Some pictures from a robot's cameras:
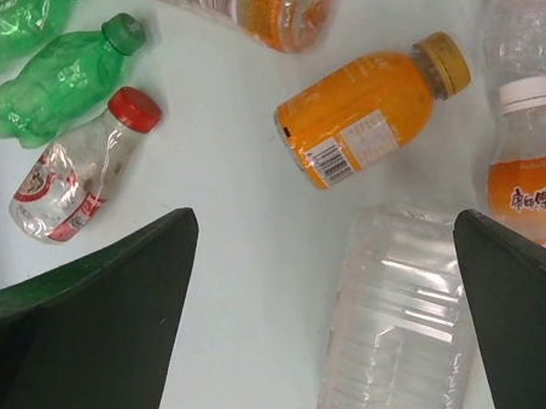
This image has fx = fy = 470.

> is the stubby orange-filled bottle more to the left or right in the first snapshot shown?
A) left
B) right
B)
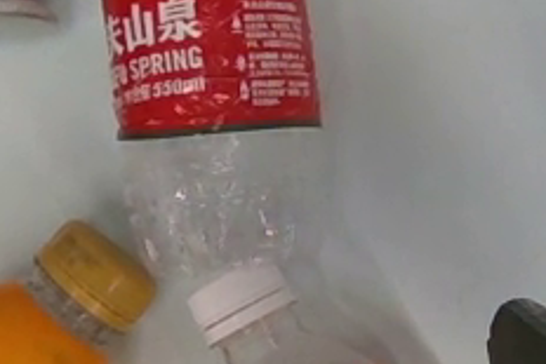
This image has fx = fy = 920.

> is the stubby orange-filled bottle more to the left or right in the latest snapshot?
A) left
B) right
A)
